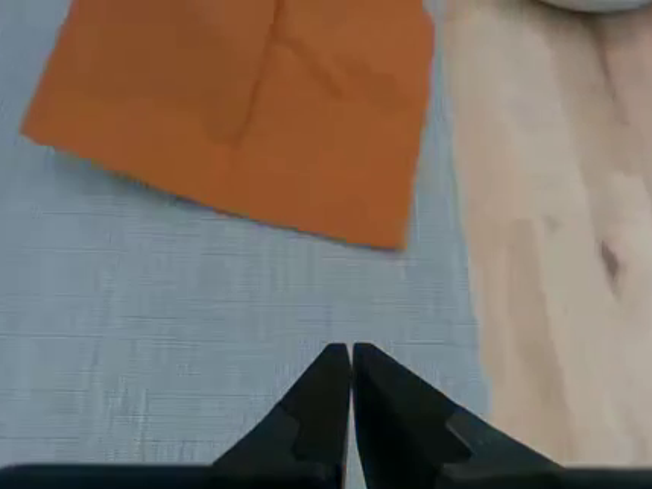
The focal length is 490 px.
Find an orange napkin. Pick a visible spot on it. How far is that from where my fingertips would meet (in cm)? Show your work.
Where the fingertips would meet: at (348, 359), depth ≈ 10.9 cm
Orange napkin: at (245, 100), depth ≈ 34.6 cm
Ahead = object depth - fingertip depth = 34.6 - 10.9 = 23.7 cm
Right of the fingertips ≈ -4.9 cm
Down from the fingertips ≈ -14.2 cm
Straight-line distance = sqrt(ahead^2 + right^2 + down^2) = sqrt(23.7^2 + (-4.9)^2 + (-14.2)^2) = 28.1 cm
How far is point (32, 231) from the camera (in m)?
0.300
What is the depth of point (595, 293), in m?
0.309
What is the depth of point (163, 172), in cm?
31.4
